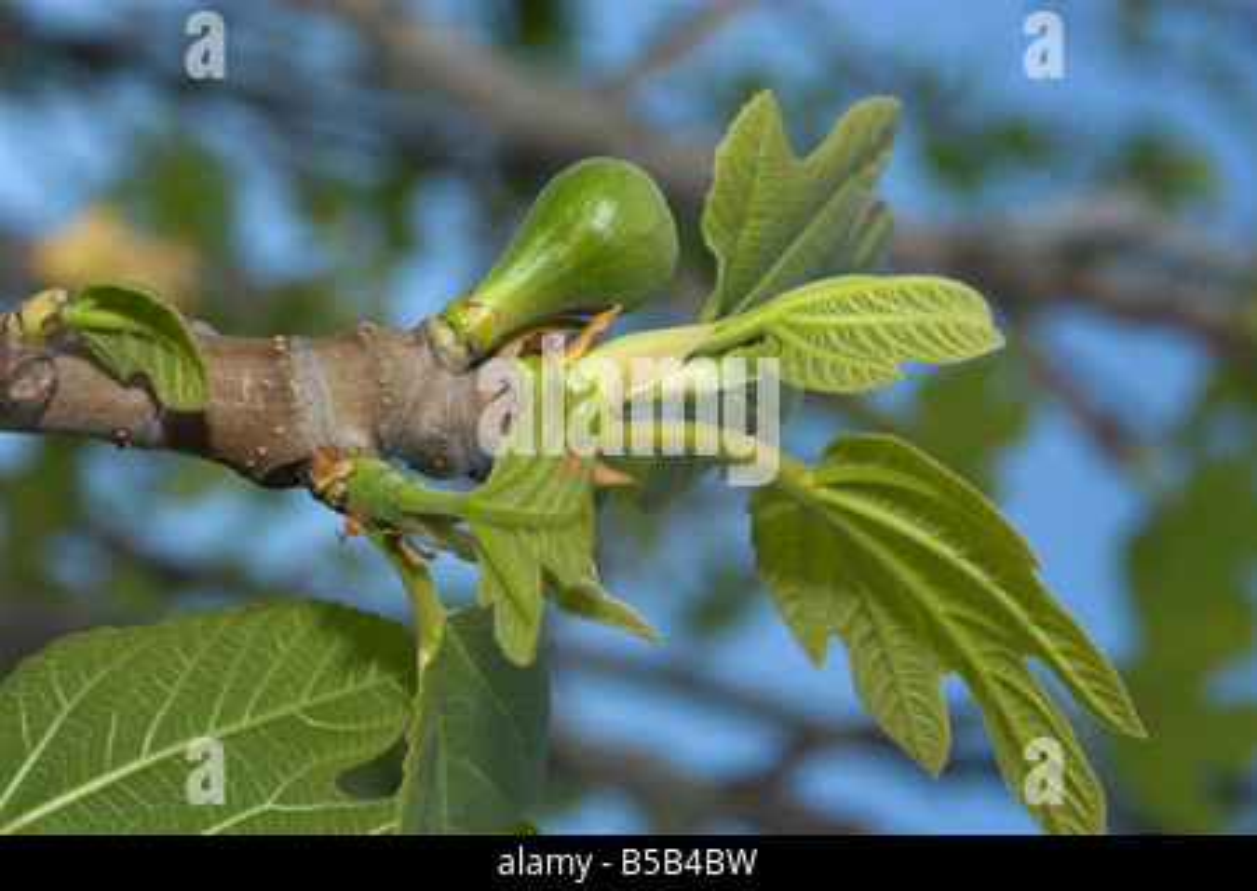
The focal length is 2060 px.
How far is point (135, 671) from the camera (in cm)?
24.6
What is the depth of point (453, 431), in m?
0.245
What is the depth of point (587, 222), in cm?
24.8
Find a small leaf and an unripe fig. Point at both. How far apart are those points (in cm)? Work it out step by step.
Small leaf: at (864, 330), depth ≈ 23.6 cm
Unripe fig: at (571, 258), depth ≈ 24.8 cm
Gap in the image plane ≈ 3.5 cm
Depth gap = 24.8 − 23.6 = 1.2 cm
Distance = √(gap in the image plane² + depth gap²) = √(3.5² + 1.2²) = 3.7 cm
